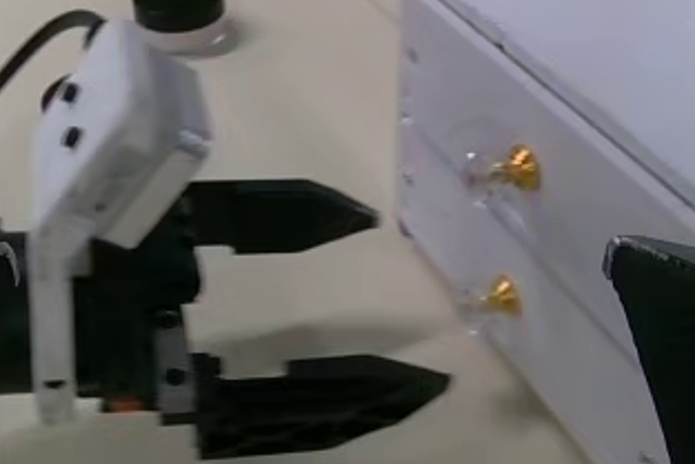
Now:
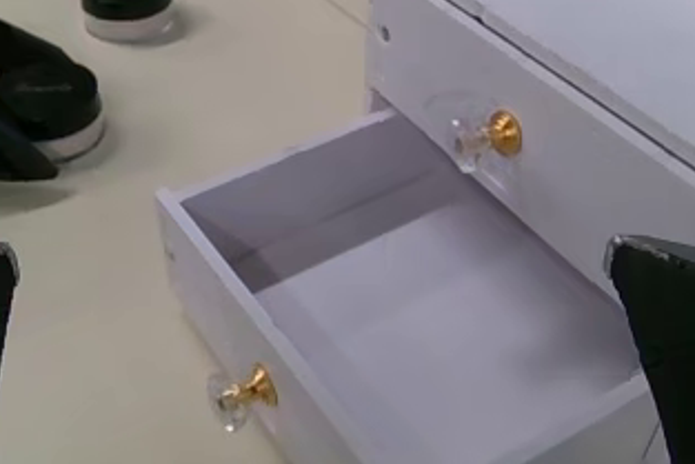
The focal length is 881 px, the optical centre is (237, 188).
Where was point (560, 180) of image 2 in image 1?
[577, 221]
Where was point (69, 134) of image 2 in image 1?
hidden
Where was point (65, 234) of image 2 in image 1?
hidden
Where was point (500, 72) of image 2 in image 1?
[519, 103]
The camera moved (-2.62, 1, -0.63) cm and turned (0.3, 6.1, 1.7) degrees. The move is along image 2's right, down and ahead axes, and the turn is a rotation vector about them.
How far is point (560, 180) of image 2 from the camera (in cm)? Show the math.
In image 1: (577, 221)
Lens distortion: small
Corrected for the turn = (577, 221) rotated by (-0.3, -6.1, -1.7) degrees = (474, 216)
Parallax in x = 474 - 560 = -86 px
Pixels from centre = 474 - 237 = 237 px
Depth = (focal length * move right - pixels from centre * move ahead) / parallax = (881 * (-2.62) - 237 * (-0.63)) / (-86) = (-2308.22 - (-149.31)) / (-86) = -2158.91 / (-86) = 25.1 cm
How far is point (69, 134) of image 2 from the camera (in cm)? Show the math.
In image 1: hidden, so can't triangulate
Depth: about 40.8 cm
